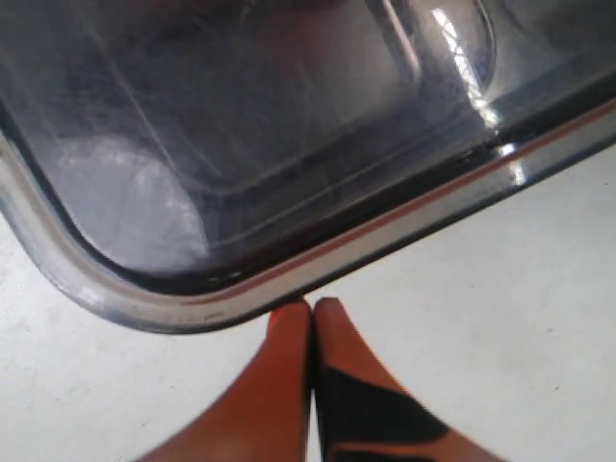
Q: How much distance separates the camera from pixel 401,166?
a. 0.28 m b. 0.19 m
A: b
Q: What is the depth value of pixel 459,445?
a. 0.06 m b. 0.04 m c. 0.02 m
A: a
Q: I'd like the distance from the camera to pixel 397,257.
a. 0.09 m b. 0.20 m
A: b
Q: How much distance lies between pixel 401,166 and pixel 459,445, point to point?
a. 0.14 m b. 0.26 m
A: a
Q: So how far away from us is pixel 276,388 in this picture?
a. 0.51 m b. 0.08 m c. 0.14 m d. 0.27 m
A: b
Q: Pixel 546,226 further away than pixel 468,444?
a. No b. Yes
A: b
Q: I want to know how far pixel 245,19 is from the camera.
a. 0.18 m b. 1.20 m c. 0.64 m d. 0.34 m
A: a
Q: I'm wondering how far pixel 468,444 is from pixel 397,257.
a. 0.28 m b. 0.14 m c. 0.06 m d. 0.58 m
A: b
